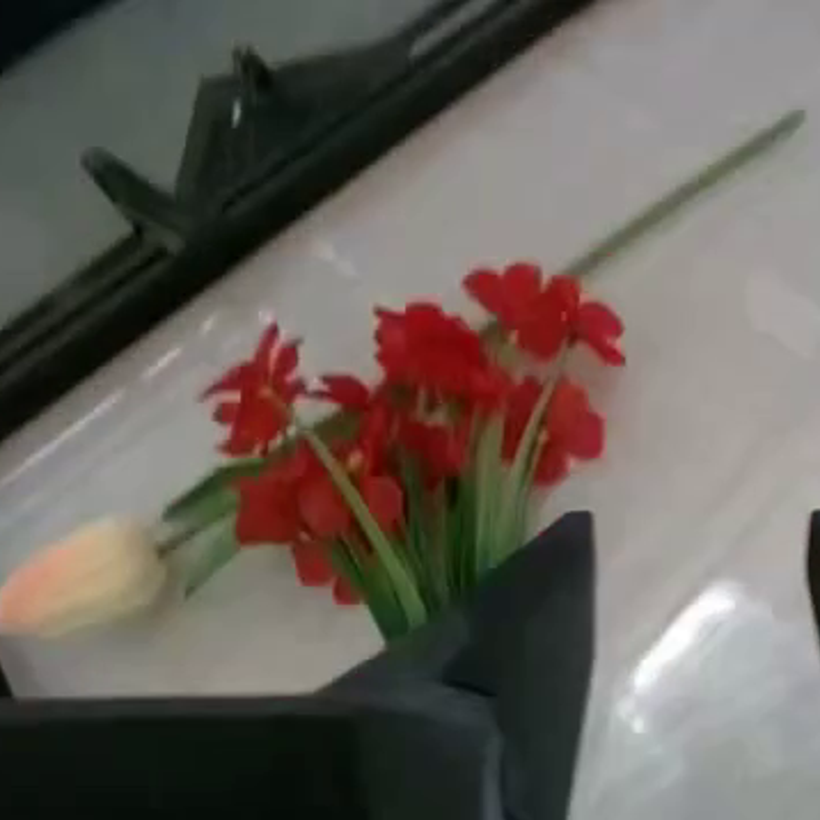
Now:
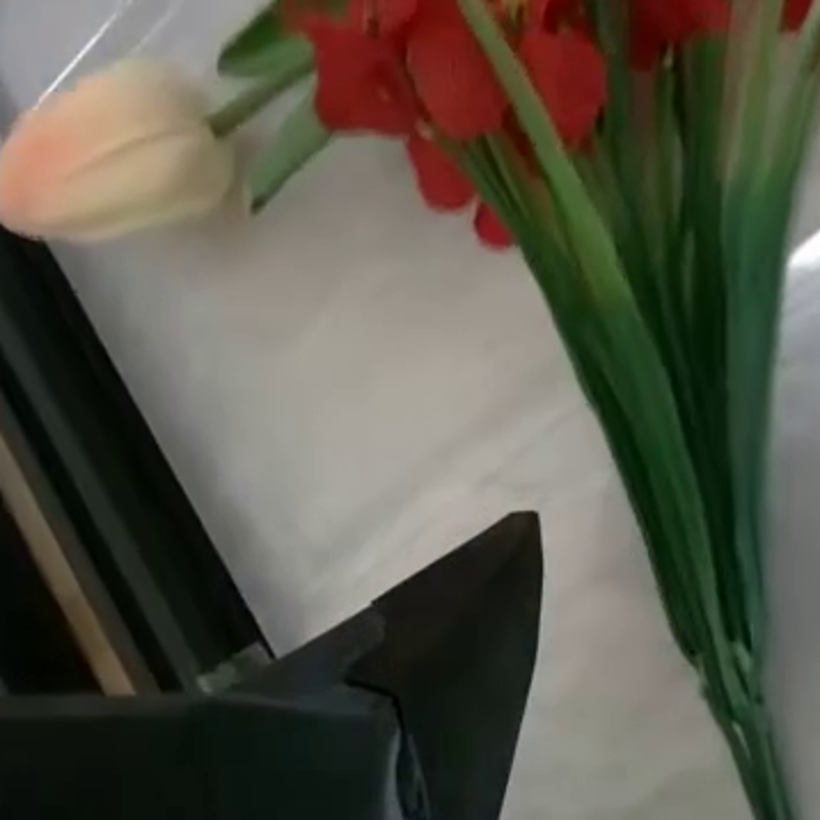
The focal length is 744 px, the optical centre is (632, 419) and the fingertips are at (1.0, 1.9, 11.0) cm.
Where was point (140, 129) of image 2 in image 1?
[113, 555]
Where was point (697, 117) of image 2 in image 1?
[461, 511]
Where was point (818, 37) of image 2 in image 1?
[525, 464]
